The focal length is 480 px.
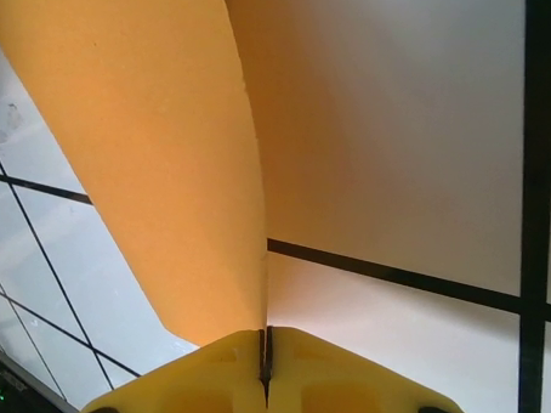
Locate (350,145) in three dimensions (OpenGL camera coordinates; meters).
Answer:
(0.014, 0.011, -0.089)

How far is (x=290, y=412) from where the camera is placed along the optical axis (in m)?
0.06

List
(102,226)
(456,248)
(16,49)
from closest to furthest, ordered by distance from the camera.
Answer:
1. (456,248)
2. (16,49)
3. (102,226)

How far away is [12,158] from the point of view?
18.7 cm

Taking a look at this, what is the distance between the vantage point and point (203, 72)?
0.304 feet

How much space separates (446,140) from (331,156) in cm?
2.2

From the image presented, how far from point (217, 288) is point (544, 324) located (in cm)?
7.8

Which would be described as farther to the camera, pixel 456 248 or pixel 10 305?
pixel 10 305

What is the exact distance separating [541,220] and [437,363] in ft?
0.14

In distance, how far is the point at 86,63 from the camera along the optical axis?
4.52 inches

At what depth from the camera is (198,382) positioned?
0.235ft

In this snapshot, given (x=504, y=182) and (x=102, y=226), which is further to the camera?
(x=102, y=226)

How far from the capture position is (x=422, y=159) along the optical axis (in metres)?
0.08

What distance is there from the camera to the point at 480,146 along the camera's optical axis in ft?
0.25

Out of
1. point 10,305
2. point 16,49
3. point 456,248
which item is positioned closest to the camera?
point 456,248

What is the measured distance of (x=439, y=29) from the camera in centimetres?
6.9

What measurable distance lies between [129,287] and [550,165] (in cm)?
15.2

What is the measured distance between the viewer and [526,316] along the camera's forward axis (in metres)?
0.09

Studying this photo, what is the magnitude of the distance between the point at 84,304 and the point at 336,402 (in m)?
0.18

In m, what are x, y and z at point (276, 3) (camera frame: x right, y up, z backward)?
(0.000, 0.036, -0.082)

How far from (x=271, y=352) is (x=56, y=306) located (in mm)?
209

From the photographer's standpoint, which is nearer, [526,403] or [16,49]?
[526,403]

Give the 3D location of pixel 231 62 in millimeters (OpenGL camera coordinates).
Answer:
(-8, 27, -88)
